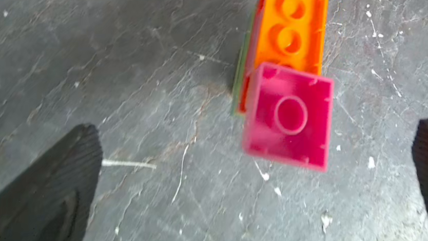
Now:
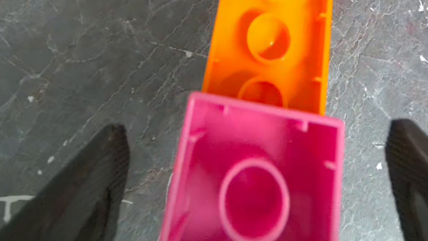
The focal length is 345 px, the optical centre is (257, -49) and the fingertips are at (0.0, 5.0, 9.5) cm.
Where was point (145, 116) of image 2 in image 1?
[167, 103]
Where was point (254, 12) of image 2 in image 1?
[280, 25]
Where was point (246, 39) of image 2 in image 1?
[276, 40]
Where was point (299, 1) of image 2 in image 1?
[306, 21]
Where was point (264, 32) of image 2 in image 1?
[285, 37]
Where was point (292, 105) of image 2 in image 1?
[307, 71]
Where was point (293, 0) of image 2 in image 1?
[303, 20]
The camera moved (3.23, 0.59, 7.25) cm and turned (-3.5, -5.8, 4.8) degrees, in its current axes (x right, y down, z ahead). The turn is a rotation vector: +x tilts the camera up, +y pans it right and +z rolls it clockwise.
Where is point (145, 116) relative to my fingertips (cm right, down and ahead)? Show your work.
Same point in image 1: (167, 103)
Lens distortion: small
Without the rotation = (167, 103) rotated by (3.5, 5.8, -4.8) degrees = (217, 81)
Parallax in x = 217 - 145 = 72 px
Pixels from centre = 217 - 257 = -40 px
Depth = (focal length · move right - pixels from centre · move ahead) / parallax = (345 · 3.23 - (-40) · 7.25) / 72 = (1114.35 - (-290)) / 72 = 1404.35 / 72 = 19.5 cm
Right of the camera ≈ -6.3 cm
Down from the camera ≈ 8.7 cm
Offset = (right, down, depth) - fingertips = (-6.3, 8.7, 19.5) - (0.0, 5.0, 9.5) = (-6.3, 3.7, 10.0) cm
Between the fingers? no
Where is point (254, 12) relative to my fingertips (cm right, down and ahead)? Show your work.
Same point in image 1: (280, 25)
Lens distortion: small
Without the rotation = (280, 25) rotated by (3.5, 5.8, -4.8) degrees = (320, 0)
Parallax in x = 320 - 254 = 66 px
Pixels from centre = 320 - 257 = 63 px
Depth = (focal length · move right - pixels from centre · move ahead) / parallax = (345 · 3.23 - 63 · 7.25) / 66 = (1114.35 - 456.75) / 66 = 657.6 / 66 = 10.0 cm
Right of the camera ≈ -0.1 cm
Down from the camera ≈ 1.6 cm
Offset = (right, down, depth) - fingertips = (-0.1, 1.6, 10.0) - (0.0, 5.0, 9.5) = (-0.1, -3.4, 0.5) cm
Between the fingers? no
